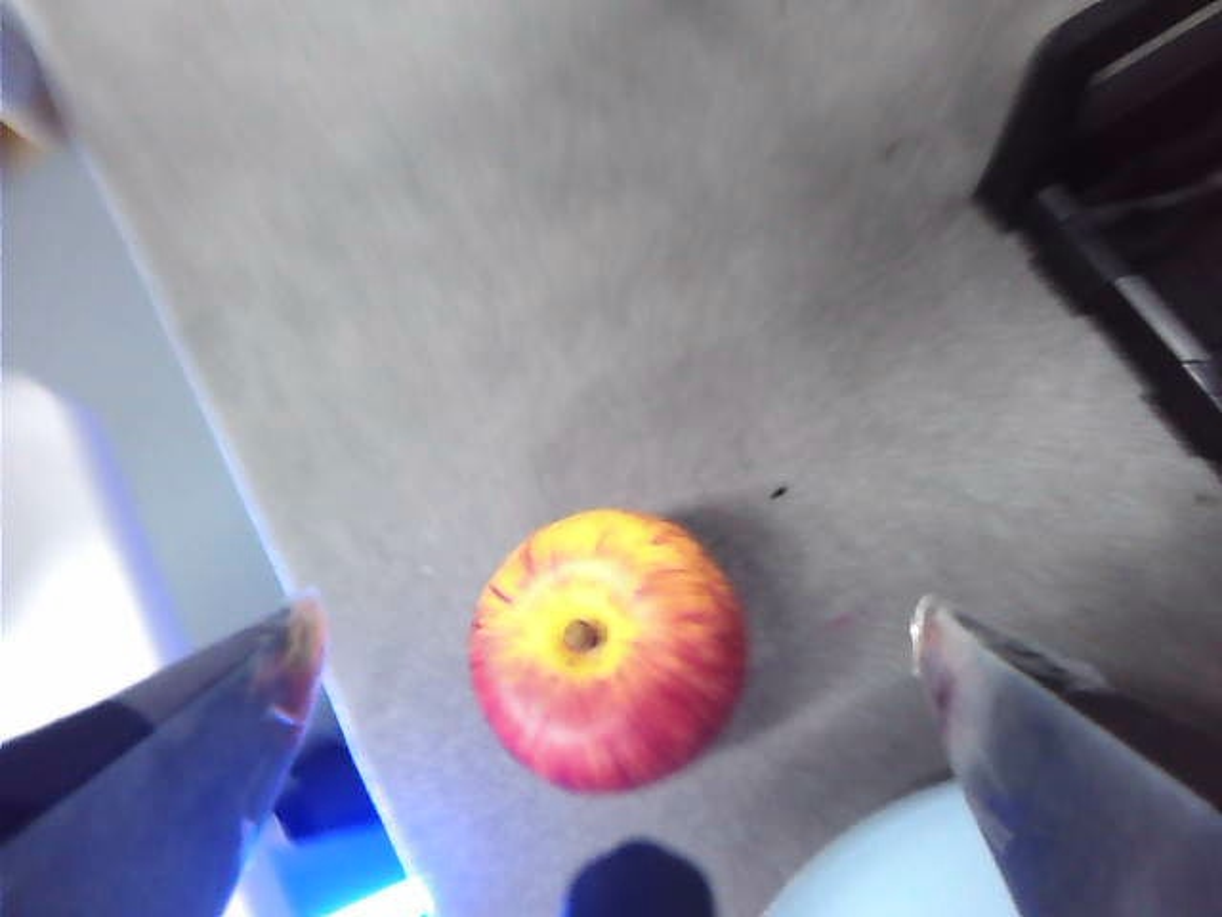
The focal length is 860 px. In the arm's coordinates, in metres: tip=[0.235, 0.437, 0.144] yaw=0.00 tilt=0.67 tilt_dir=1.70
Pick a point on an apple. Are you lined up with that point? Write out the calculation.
Apple: at (608, 646)
Spot straight below the gripper: (653, 652)
Error right in the image ≈ -0.010 m
Error up in the image ≈ 0.002 m
Image right, in the arm's axes = (cos(yaw), sin(yaw)) = (cos(0.00), sin(0.00)) = (1.000, 0.000)
Image up, in the arm's axes = (-sin(yaw), cos(yaw)) = (0.000, 1.000)
Move = error right × image right + error up × image up = -0.010 × (1.000, 0.000) + 0.002 × (0.000, 1.000) = (-0.010, 0.002) m
Target = tip + move = (0.235, 0.437) + (-0.010, 0.002) = (0.225, 0.439) m
Length of the move = √((-0.010)² + 0.002²) = 0.010 m
Lined up (within 0.02 m)? 0.010 < 0.02, so yes
